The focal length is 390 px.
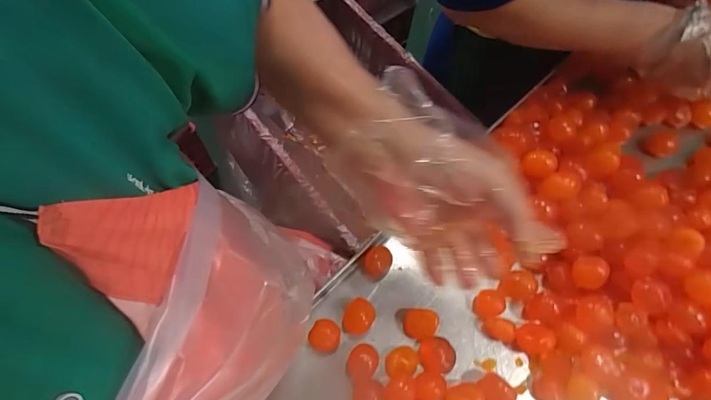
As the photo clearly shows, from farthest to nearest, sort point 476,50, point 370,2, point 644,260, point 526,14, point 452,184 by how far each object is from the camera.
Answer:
point 370,2
point 476,50
point 526,14
point 644,260
point 452,184

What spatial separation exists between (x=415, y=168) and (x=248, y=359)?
153 mm

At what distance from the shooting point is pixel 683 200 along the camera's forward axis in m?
0.43

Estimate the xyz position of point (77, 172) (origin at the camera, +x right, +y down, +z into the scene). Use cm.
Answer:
(-12.5, -1.2, 17.7)

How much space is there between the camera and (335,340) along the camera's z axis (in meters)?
0.37

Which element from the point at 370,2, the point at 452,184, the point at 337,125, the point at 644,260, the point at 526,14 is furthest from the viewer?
the point at 370,2

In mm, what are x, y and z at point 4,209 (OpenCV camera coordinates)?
(-133, 4, 150)

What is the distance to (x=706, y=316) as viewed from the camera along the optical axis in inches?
14.29

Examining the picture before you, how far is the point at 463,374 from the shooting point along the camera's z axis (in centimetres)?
38.0

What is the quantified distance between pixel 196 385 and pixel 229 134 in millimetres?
547

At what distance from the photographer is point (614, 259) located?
39.2 cm

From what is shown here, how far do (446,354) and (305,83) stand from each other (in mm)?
276

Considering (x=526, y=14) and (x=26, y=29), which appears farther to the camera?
(x=526, y=14)

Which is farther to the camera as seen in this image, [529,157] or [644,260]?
[529,157]

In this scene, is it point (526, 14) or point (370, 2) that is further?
point (370, 2)

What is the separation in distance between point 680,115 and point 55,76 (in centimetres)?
62.5

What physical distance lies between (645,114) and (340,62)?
0.43 metres

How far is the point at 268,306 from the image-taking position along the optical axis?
0.27 metres

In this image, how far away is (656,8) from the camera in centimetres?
39.4

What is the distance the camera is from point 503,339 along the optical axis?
1.253 feet

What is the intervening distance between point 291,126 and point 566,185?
23.78 inches

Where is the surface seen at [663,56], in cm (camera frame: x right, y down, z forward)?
(31.8, -14.8, 40.7)

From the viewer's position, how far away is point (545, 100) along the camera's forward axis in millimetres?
508
